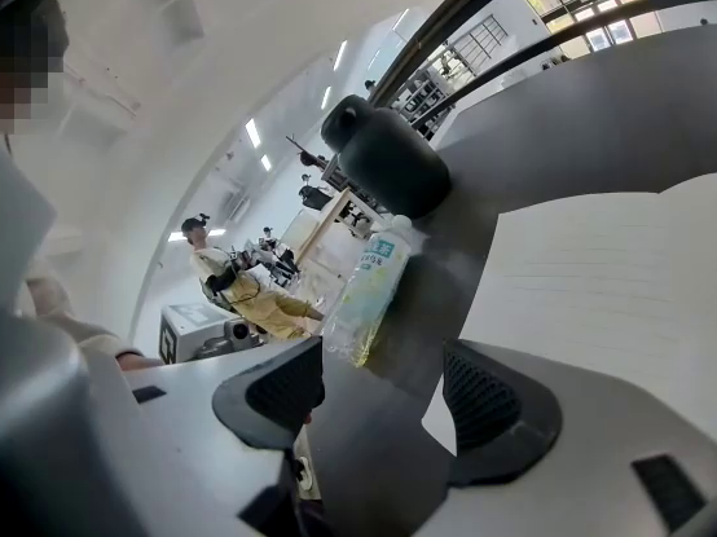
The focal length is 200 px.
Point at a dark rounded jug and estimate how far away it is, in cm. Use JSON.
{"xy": [386, 159], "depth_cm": 27.6}
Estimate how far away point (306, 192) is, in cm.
290.5
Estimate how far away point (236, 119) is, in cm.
174.7
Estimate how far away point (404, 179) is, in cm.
29.3
